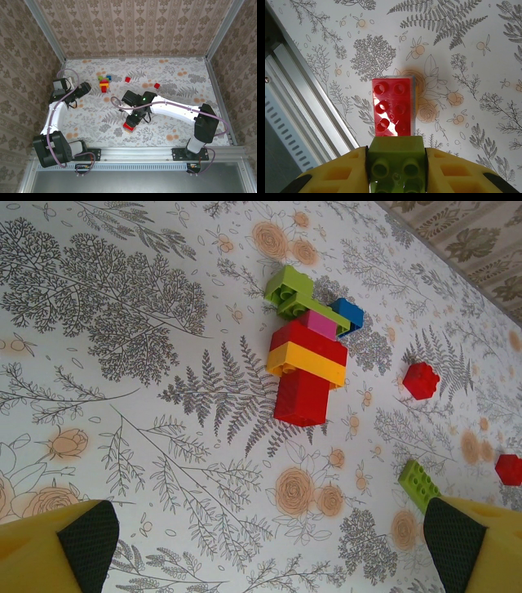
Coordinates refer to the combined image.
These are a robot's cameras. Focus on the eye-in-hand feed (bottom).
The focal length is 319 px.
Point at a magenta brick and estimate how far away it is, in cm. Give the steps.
Position in the image: (320, 323)
Edges: (301, 315), (336, 332)
Size in the image = sqrt((336 - 301)^2 + (332 - 315)^2) = 39 px
Physical size ≈ 3.5 cm
Depth = focal length * physical size / size in the image = 319 * 3.5 / 39 = 28.6 cm
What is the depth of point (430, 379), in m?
0.366
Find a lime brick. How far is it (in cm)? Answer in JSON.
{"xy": [287, 287], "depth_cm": 27.3}
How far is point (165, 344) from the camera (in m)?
0.240
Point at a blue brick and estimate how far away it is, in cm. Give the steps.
Position in the image: (351, 311)
Edges: (343, 297), (353, 331)
Size in the image = sqrt((353 - 343)^2 + (331 - 297)^2) = 35 px
Physical size ≈ 3.4 cm
Depth = focal length * physical size / size in the image = 319 * 3.4 / 35 = 31.0 cm
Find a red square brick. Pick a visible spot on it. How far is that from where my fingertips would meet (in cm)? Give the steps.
Where the fingertips would meet: at (270, 513), depth ≈ 9.4 cm
Red square brick: at (302, 397), depth ≈ 25.8 cm
Ahead = object depth - fingertip depth = 25.8 - 9.4 = 16.4 cm
Right of the fingertips ≈ 3.0 cm
Down from the fingertips ≈ -3.4 cm
Straight-line distance = sqrt(ahead^2 + right^2 + down^2) = sqrt(16.4^2 + 3.0^2 + (-3.4)^2) = 17.0 cm
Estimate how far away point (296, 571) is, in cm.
26.1
